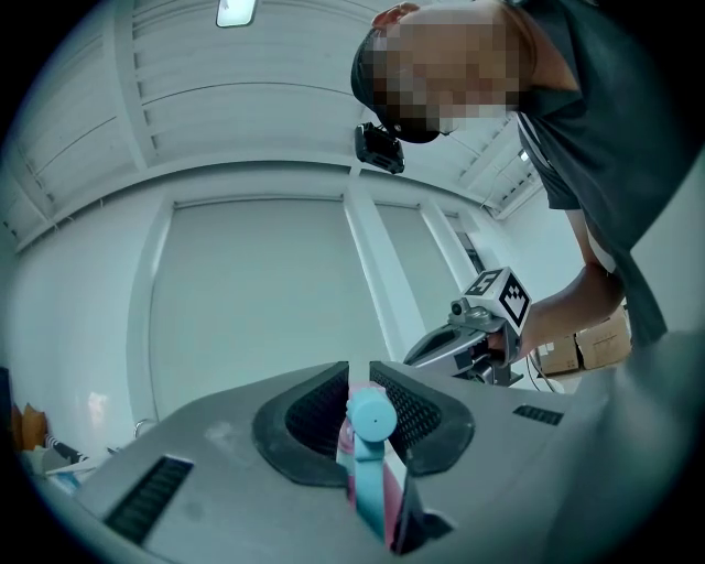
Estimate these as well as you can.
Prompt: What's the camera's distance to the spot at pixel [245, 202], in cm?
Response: I'd estimate 123.6cm.

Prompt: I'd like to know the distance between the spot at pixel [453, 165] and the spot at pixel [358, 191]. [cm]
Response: Around 152.0cm, point to point.

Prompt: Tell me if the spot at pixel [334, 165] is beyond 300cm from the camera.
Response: no

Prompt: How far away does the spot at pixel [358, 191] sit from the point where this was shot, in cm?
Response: 149.3cm, roughly.

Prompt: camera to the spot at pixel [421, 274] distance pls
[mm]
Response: That's 1509mm.

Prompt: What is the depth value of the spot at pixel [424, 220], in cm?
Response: The depth is 193.6cm.

